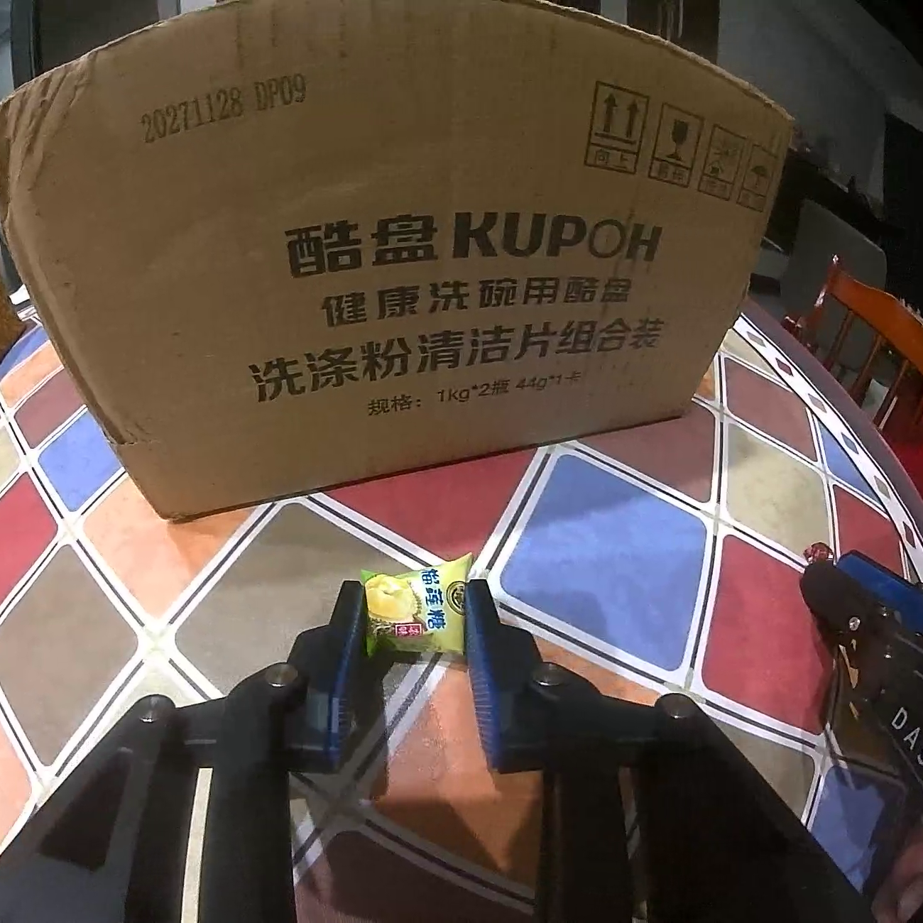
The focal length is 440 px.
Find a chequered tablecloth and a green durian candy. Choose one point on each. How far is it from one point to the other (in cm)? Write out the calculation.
Chequered tablecloth: at (603, 554), depth: about 13.9 cm
Green durian candy: at (412, 615), depth: about 11.4 cm
Gap in the image plane: about 6.7 cm
Depth gap = 13.9 - 11.4 = 2.5 cm
Total distance = sqrt(gap in the image plane^2 + depth gap^2) = sqrt(6.7^2 + 2.5^2) = 7.2 cm
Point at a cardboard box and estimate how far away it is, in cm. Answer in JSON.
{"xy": [390, 270], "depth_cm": 9.4}
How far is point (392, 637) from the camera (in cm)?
11.3
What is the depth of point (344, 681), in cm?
8.1
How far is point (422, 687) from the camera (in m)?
0.114
